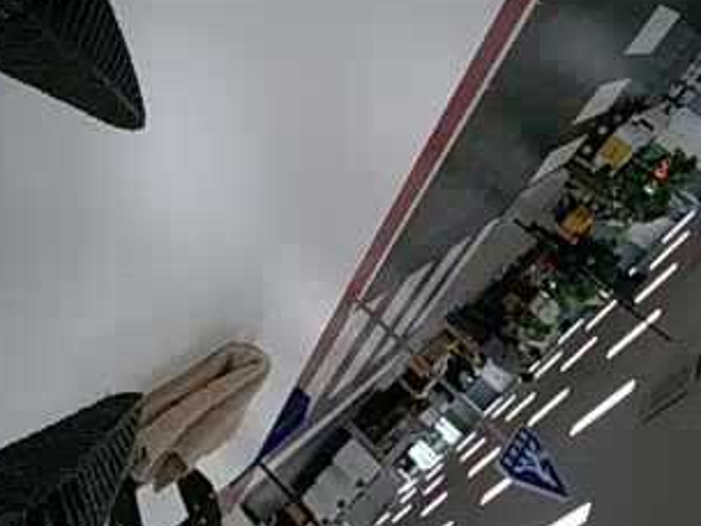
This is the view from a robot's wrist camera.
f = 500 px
Input: How far away does point (487, 91) sit from the point where this was shot?
Output: It's roughly 319 centimetres from the lens.
Input: Quick one: depth of point (519, 21)?
Output: Around 281 centimetres.
Input: how far away is point (508, 183) from the camera in this shot
Output: That's 550 centimetres.
Input: please estimate depth for point (277, 423)
Output: 240 centimetres.
Input: Checking: how far is point (26, 107) from point (490, 114)?
Output: Around 363 centimetres, point to point.
Input: How far are point (526, 439) and point (508, 183) from each other?
Output: 297 centimetres or so.
Input: Let me know the depth of point (526, 439).
Output: Close to 347 centimetres.
